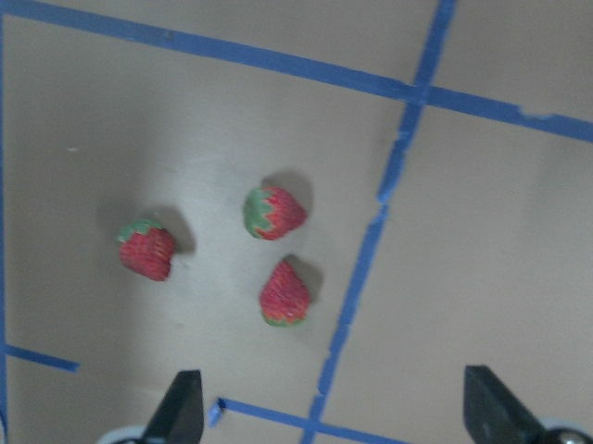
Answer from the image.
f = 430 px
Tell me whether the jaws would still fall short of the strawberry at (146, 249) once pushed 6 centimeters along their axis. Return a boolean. True
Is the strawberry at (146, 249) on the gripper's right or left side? Left.
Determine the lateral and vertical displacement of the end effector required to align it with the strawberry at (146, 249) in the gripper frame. Left 9.9 centimeters and up 3.4 centimeters.
